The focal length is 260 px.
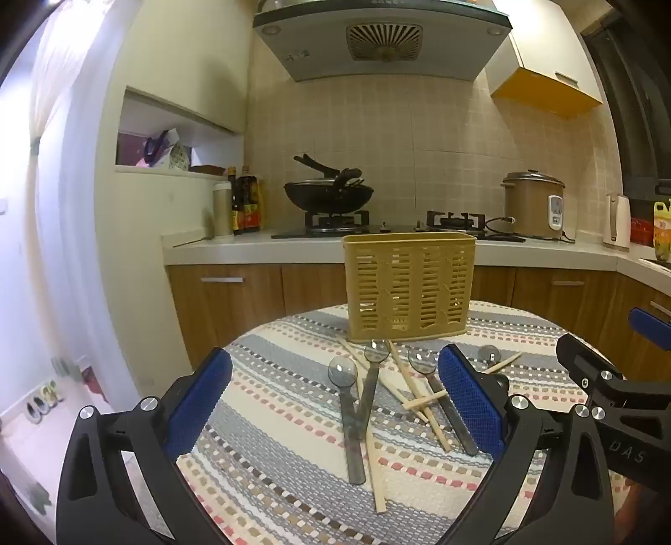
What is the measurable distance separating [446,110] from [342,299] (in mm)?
1022

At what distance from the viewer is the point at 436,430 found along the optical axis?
7.56 inches

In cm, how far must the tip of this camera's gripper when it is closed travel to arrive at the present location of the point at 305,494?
13.3

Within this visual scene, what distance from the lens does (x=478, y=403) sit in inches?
2.78

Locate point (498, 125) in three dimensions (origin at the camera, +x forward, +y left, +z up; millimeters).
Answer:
(909, -797, 742)

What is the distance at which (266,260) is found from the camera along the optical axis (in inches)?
24.62

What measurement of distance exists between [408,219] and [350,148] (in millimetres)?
414

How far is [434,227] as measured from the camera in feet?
2.668

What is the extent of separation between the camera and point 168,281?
0.704m

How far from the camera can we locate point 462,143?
0.976m

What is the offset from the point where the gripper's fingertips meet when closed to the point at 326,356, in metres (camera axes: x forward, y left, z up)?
(0.208, 0.011, -0.073)

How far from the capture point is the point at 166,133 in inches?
30.49

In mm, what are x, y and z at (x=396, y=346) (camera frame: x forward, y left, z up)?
(350, -86, -97)

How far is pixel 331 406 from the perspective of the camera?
9.65 inches

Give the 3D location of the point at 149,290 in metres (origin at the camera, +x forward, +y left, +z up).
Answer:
(0.616, 0.545, -0.038)

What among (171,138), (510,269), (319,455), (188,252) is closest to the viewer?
(319,455)

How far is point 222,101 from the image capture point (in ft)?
2.846

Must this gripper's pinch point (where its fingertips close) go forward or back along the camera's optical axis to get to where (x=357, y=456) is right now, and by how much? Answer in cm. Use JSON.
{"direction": "forward", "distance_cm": 4.7}

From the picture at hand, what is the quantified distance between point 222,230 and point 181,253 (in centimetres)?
20.9

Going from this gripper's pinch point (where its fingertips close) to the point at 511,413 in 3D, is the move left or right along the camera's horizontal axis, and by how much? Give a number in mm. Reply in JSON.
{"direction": "right", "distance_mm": 55}

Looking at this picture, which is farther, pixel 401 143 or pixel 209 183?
pixel 401 143

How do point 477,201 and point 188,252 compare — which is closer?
point 188,252

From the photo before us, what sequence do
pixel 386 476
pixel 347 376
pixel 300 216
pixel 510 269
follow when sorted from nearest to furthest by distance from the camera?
1. pixel 386 476
2. pixel 347 376
3. pixel 510 269
4. pixel 300 216

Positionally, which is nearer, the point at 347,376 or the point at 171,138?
the point at 347,376

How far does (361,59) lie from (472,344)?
1.190 m

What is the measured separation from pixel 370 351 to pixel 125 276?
64.4cm

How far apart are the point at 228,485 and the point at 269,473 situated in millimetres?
38
